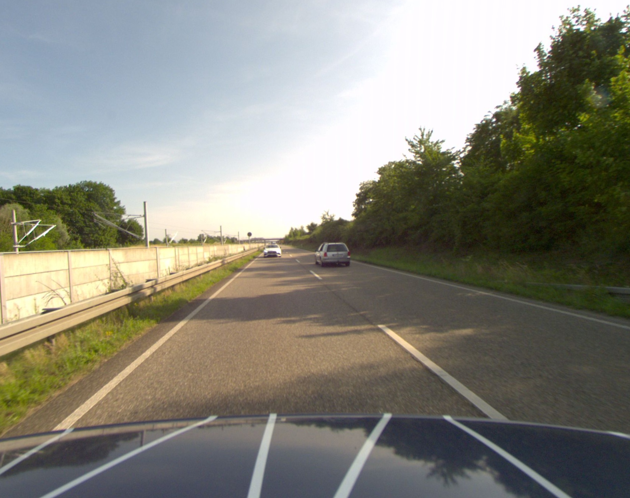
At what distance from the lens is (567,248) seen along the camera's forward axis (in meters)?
14.1

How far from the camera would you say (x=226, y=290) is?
11843mm

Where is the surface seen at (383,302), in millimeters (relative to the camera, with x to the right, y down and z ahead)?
(1717, 1388, 9160)

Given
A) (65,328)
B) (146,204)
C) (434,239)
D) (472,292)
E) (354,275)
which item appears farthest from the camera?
(146,204)

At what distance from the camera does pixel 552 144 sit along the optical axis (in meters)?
14.3

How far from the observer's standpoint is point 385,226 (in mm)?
32702

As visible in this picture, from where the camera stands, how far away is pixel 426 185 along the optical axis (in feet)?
77.0

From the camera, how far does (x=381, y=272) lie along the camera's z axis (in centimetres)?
1720

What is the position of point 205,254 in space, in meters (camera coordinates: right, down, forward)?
(-18.72, 1.00, 54.80)

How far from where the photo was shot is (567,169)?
38.6ft

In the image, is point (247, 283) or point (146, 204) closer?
point (247, 283)

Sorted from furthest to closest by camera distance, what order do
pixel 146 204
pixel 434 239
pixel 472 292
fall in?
pixel 146 204, pixel 434 239, pixel 472 292

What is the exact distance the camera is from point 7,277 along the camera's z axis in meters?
13.2

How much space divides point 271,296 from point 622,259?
10727 mm

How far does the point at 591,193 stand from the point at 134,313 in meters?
15.4

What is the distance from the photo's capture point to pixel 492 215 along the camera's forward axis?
16.7 metres

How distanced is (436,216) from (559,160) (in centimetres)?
969

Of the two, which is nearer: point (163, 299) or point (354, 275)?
point (163, 299)

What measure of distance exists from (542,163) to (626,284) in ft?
19.8

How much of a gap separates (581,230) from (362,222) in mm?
25305

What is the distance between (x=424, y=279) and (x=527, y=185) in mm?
6403

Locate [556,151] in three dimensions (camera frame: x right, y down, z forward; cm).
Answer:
(879, -362, 1379)

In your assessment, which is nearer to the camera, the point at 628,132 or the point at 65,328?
the point at 65,328
